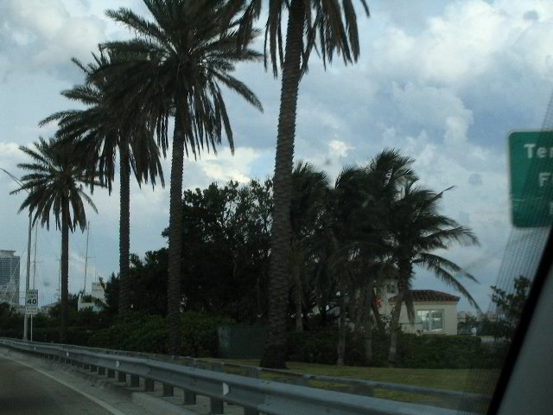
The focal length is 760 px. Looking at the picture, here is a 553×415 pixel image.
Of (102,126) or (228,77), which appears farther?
(102,126)

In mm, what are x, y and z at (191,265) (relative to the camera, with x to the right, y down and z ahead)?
(-5567, 3815, 49750)

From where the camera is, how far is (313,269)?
138 ft

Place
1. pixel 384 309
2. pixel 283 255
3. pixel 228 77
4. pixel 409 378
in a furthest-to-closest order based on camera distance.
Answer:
pixel 384 309 > pixel 228 77 > pixel 283 255 > pixel 409 378

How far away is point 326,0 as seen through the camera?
23547mm

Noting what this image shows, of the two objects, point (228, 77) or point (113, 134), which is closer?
point (228, 77)

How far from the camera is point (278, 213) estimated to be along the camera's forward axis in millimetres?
24375

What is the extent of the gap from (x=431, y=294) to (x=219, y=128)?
23131 millimetres

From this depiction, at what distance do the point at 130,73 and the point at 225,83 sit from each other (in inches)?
154

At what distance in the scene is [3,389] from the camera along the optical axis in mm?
18172

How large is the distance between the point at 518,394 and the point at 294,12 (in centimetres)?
2223

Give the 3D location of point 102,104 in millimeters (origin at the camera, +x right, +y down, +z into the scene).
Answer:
(-9429, -5592, 41188)

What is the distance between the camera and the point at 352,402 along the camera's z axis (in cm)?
652

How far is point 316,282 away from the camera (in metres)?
41.2

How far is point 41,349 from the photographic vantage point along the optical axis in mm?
34469

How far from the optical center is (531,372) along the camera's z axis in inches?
148

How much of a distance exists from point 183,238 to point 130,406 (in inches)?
1483

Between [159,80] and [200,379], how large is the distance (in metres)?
21.4

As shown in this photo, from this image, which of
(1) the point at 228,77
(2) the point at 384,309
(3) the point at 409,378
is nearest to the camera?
(3) the point at 409,378

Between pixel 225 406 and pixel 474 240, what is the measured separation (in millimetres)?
8615

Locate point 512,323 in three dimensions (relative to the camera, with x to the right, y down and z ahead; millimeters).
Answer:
(1182, 581, 3803)

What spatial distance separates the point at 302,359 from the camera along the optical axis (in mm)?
39500

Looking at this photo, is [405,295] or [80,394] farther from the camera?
[405,295]
